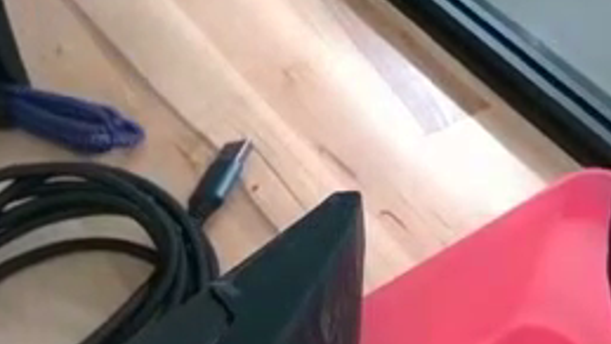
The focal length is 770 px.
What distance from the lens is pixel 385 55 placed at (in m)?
0.357

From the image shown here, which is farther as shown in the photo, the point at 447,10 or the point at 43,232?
the point at 447,10

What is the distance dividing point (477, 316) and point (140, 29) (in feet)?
0.655

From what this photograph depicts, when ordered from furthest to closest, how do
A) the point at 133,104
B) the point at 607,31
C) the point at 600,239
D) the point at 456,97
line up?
the point at 607,31, the point at 456,97, the point at 133,104, the point at 600,239

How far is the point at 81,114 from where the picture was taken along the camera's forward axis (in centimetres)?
30.3

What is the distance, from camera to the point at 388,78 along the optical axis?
345 mm

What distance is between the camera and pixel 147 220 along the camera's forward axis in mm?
260

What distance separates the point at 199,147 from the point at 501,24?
0.511 feet

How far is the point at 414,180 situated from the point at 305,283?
0.232m

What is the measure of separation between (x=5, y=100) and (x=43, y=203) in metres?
0.062

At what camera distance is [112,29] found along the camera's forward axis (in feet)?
1.142

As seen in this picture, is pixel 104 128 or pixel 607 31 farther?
pixel 607 31

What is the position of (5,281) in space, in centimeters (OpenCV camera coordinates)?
(-9.1, 3.3, 25.9)

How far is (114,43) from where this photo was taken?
34.1 cm

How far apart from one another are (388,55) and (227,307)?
295 millimetres

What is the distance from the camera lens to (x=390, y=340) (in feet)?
0.697

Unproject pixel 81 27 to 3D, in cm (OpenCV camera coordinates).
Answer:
(-9.6, -6.4, 34.7)

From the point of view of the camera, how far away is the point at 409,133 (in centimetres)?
32.4

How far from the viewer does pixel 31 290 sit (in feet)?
0.844

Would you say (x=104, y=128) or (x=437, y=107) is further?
(x=437, y=107)

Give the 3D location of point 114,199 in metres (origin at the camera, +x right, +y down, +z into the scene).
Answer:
(-0.060, 0.008, 0.263)

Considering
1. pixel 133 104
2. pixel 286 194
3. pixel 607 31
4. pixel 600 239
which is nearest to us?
pixel 600 239
